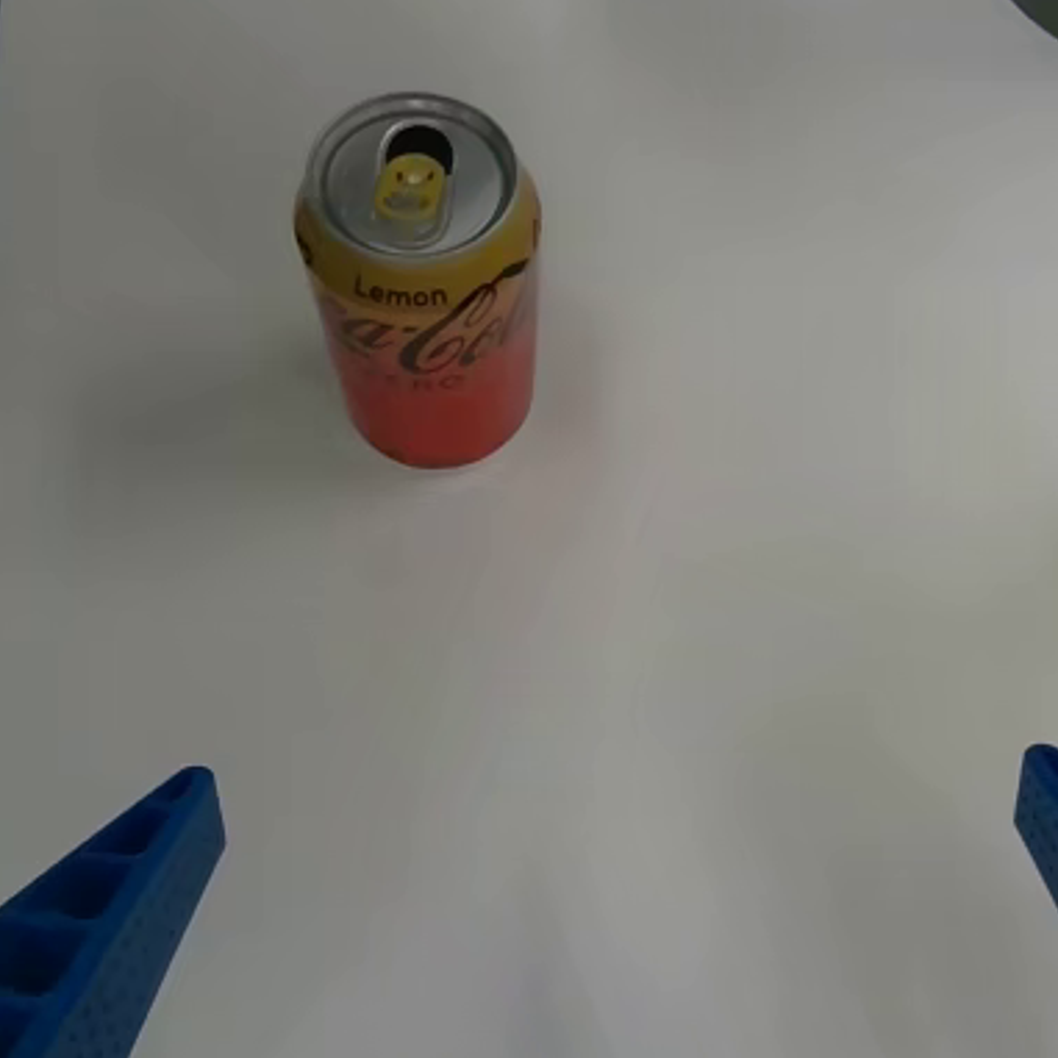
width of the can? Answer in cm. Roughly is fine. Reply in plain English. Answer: Something like 6 cm.
